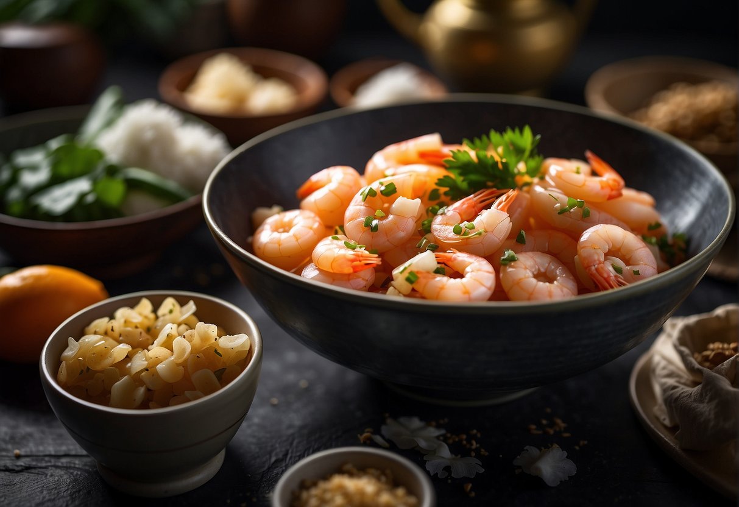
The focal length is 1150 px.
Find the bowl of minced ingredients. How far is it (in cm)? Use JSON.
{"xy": [243, 89], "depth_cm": 89.0}
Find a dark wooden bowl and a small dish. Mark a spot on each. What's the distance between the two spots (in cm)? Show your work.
Dark wooden bowl: at (488, 326), depth ≈ 48.5 cm
Small dish: at (157, 430), depth ≈ 49.6 cm
Offset across the image ≈ 14.9 cm
Depth offset = 49.6 − 48.5 = 1.1 cm
Straight-line distance = √(offset across the image² + depth offset²) = √(14.9² + 1.1²) = 14.9 cm
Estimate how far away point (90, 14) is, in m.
0.966
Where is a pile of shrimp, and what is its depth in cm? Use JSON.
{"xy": [465, 231], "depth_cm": 53.0}
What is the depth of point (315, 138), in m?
0.655
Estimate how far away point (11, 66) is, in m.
0.863
